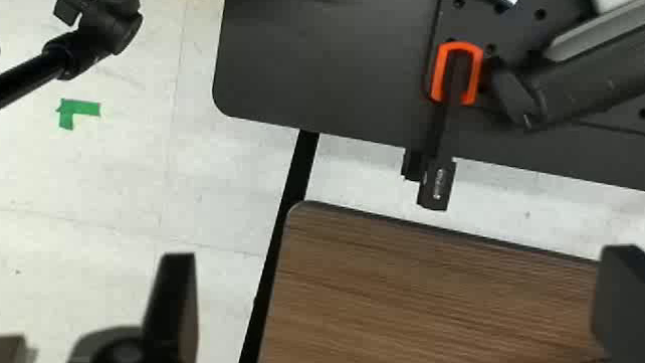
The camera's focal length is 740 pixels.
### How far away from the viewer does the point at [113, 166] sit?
1371 mm.

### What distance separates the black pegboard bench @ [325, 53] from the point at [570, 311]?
260 mm.

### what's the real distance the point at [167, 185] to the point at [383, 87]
905 mm.

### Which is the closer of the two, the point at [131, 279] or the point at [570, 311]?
The point at [570, 311].

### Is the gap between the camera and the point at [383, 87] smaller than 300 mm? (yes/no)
No.

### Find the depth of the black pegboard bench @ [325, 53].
538 mm.

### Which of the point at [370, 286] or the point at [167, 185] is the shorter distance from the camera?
The point at [370, 286].

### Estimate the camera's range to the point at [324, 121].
549 mm.

